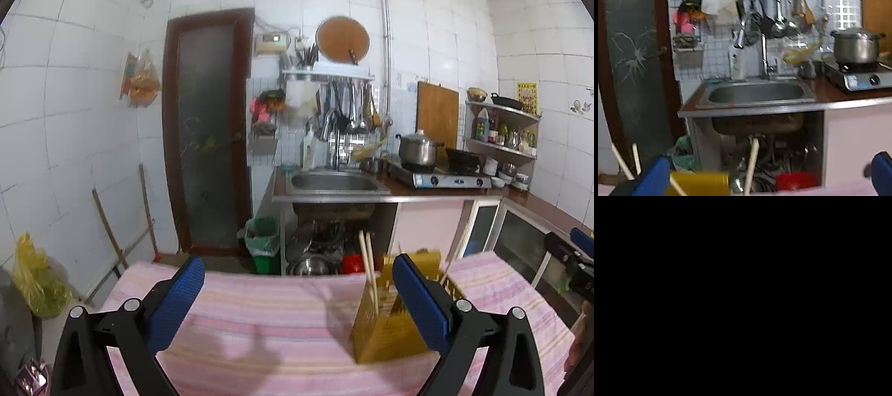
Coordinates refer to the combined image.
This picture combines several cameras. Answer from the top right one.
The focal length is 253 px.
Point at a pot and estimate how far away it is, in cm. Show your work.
Location: (856, 48)
Endpoints: (858, 27), (858, 64)
Apparent size = 64 - 27 = 37 px
Real size ≈ 18.0 cm
Depth = focal length * real size / apparent size = 253 * 18.0 / 37 = 123.1 cm
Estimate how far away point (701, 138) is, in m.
1.122
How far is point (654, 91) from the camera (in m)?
1.601
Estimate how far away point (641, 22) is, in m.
1.484
